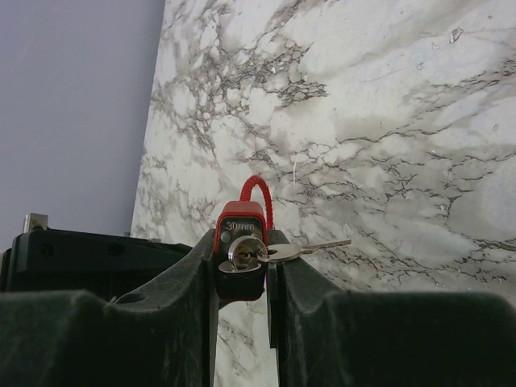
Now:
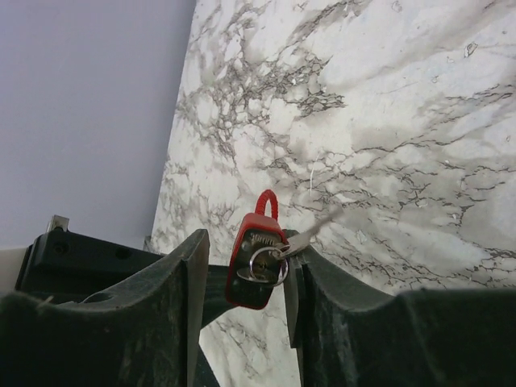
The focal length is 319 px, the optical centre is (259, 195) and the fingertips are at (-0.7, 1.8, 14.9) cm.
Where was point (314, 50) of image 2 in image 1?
[293, 37]
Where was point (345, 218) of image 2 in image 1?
[330, 211]
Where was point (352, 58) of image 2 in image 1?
[334, 45]
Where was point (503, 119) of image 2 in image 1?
[490, 107]
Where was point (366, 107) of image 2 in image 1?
[349, 96]
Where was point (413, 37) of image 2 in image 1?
[396, 22]
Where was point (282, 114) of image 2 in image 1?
[262, 104]
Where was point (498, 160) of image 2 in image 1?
[486, 150]
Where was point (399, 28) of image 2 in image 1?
[382, 13]
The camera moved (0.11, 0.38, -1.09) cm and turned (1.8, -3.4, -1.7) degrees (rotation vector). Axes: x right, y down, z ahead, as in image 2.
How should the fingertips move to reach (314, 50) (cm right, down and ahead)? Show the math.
Match in image 1: (293, 37)
Lens distortion: small
Without the rotation = (293, 37) rotated by (-1.8, 3.4, 1.7) degrees = (316, 49)
Parallax in x = 316 - 314 = 2 px, too small to triangulate
Depth ≈ 32.7 cm
Right of the camera = (x - centre x) × depth / focal length = (314 - 259) × 32.7 / 319 = 5.6 cm
Down from the camera = (y - centre y) × depth / focal length = (50 - 195) × 32.7 / 319 = -14.9 cm
From the fingertips = (right, down, depth) - fingertips = (5.6, -14.9, 32.7) - (-0.7, 1.8, 14.9) = (6.3, -16.7, 17.8) cm
Between the fingers? no
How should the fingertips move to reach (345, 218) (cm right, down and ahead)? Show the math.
Match in image 1: (330, 211)
Lens distortion: small
Without the rotation = (330, 211) rotated by (-1.8, 3.4, 1.7) degrees = (350, 224)
Parallax in y = 224 - 218 = 6 px, too small to triangulate
Depth ≈ 26.7 cm
Right of the camera = (x - centre x) × depth / focal length = (345 - 259) × 26.7 / 319 = 7.2 cm
Down from the camera = (y - centre y) × depth / focal length = (218 - 195) × 26.7 / 319 = 1.9 cm
From the fingertips = (right, down, depth) - fingertips = (7.2, 1.9, 26.7) - (-0.7, 1.8, 14.9) = (7.9, 0.1, 11.8) cm
Between the fingers? no
